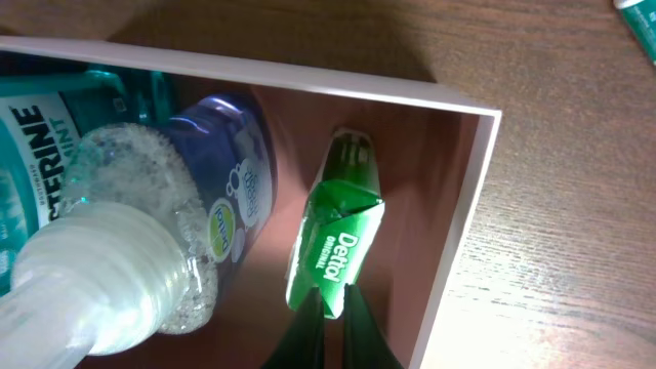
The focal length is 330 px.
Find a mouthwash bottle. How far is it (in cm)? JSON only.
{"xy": [128, 265], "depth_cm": 8.8}
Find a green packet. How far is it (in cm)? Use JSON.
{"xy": [344, 205], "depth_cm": 10.8}
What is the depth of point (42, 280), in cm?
7.8
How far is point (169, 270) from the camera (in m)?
0.097
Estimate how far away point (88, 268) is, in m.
0.083
